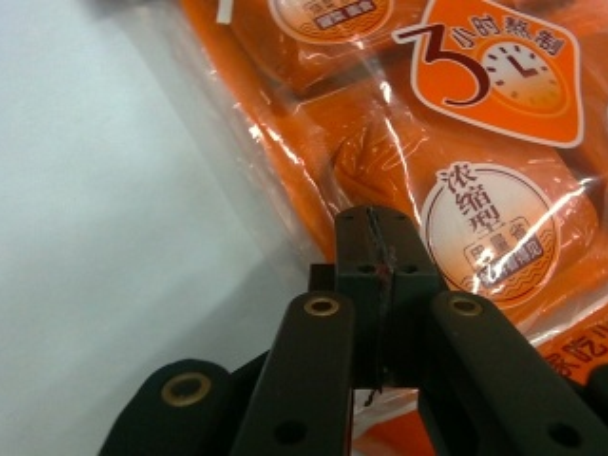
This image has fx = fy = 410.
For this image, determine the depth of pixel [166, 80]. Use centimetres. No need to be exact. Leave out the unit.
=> 12
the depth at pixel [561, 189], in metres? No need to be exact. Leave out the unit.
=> 0.11
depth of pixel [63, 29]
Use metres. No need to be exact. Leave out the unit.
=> 0.13
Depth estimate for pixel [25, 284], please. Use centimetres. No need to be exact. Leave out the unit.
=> 11
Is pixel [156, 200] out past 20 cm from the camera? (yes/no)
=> no
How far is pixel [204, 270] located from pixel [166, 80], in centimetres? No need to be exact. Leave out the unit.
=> 6
